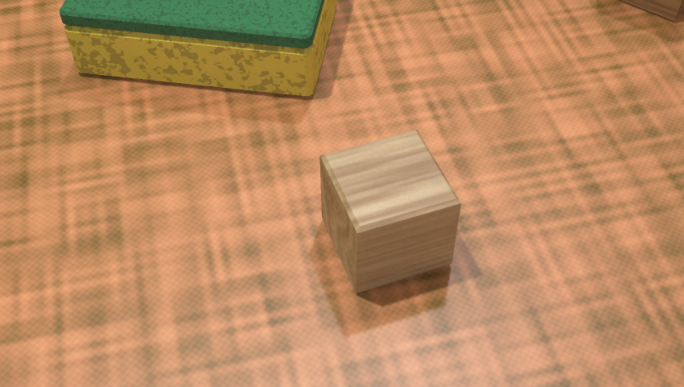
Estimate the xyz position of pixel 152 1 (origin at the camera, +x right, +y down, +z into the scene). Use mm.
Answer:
(-65, -66, 294)

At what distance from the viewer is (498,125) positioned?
0.965ft

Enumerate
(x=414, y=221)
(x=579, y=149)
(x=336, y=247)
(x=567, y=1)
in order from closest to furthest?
(x=414, y=221)
(x=336, y=247)
(x=579, y=149)
(x=567, y=1)

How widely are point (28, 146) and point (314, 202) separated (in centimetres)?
10.0

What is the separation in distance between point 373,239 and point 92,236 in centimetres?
9.1

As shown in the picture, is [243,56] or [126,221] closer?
[126,221]

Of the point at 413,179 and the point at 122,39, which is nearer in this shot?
the point at 413,179

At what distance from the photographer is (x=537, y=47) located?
32.1 centimetres

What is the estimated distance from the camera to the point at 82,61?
0.305 metres

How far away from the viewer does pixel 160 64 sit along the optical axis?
30.0 cm

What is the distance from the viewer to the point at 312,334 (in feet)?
0.787

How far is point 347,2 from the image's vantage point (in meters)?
0.339

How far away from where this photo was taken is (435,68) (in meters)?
0.313

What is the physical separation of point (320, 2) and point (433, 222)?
0.100 m

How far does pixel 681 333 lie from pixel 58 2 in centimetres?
25.7

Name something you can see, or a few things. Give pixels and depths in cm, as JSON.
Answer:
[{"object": "cube", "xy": [388, 210], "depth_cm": 23.0}]

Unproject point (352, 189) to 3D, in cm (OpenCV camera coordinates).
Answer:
(0.3, -0.1, 23.5)

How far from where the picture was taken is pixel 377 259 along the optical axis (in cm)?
23.8
